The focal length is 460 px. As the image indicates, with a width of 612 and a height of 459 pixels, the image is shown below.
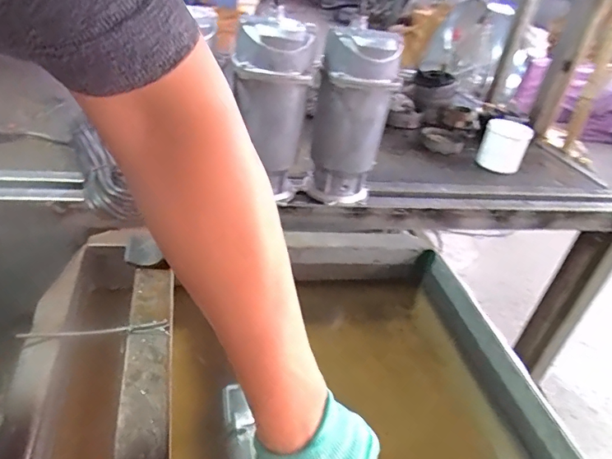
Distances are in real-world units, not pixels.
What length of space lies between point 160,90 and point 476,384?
1.936 feet

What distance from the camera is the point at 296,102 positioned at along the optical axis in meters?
0.77

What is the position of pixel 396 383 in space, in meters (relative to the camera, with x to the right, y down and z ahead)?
(0.143, 0.243, 0.729)

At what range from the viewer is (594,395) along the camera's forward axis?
64.56 inches

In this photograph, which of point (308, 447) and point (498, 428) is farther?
point (498, 428)

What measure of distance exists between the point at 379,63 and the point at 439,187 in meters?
0.37

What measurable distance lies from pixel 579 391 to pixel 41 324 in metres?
1.76

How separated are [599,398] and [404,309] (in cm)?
130.5

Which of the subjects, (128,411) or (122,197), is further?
(122,197)

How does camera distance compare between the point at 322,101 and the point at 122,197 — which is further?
the point at 322,101

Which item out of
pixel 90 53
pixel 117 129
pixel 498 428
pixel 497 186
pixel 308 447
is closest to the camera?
pixel 90 53

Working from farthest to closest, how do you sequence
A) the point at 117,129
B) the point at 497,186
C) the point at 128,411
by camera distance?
the point at 497,186
the point at 128,411
the point at 117,129

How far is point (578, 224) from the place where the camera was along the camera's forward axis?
1061 mm

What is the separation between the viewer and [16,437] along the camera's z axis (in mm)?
422

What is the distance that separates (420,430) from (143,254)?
478 mm

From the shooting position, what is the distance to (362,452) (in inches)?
14.70

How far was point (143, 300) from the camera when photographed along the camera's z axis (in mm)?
587

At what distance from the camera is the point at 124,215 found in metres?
0.70

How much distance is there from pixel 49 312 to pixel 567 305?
4.133 feet

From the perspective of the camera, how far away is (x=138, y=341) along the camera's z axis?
1.742 feet

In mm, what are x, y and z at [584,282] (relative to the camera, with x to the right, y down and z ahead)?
(732, 139, 1217)

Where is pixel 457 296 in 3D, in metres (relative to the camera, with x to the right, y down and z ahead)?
(0.237, 0.104, 0.722)

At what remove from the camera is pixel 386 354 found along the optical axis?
29.52 inches
